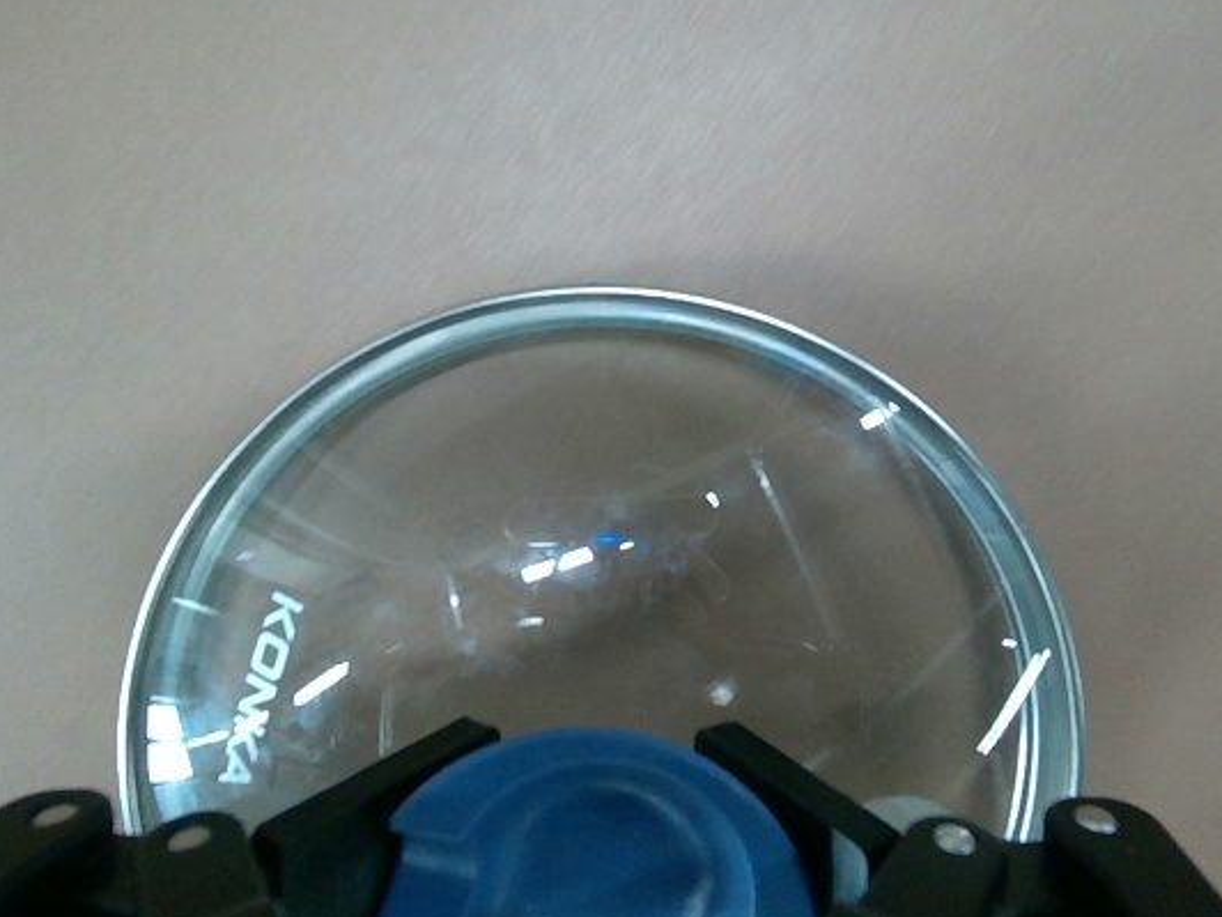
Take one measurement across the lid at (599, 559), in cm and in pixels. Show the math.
Physical size: about 16.1 cm
Edge pixels: (165, 555), (1041, 564)
Apparent size = sqrt((1041 - 165)^2 + (564 - 555)^2) = 876 px
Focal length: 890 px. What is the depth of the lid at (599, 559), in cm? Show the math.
Depth = focal length * physical size / apparent size = 890 * 16.1 / 876 = 16.4 cm
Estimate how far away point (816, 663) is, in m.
0.17
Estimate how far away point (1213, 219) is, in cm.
17.0
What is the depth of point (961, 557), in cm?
16.7
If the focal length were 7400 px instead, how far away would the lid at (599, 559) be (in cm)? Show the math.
Depth = focal length * physical size / apparent size = 7400 * 16.1 / 876 = 136.0 cm
